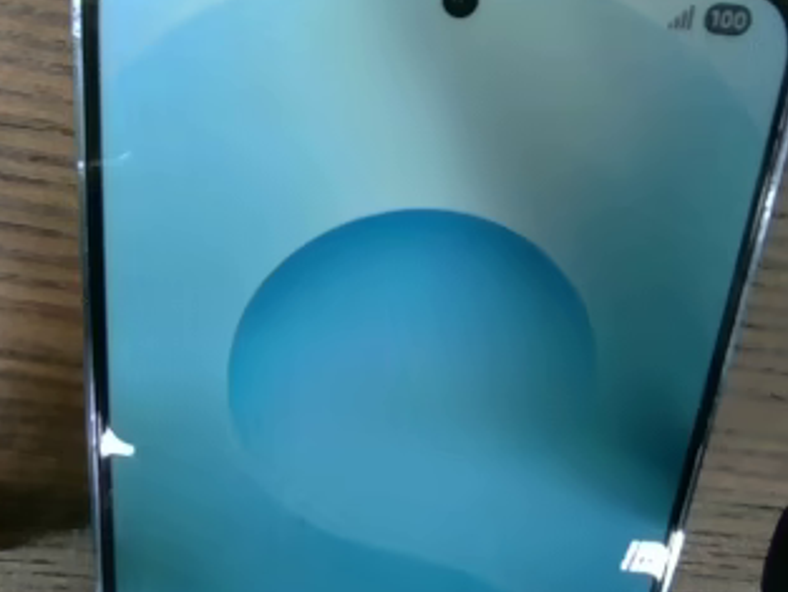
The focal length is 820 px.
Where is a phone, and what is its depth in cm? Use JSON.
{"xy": [431, 134], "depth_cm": 8.6}
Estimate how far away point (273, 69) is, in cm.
8.2
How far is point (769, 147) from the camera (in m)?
0.089
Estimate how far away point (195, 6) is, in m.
0.079
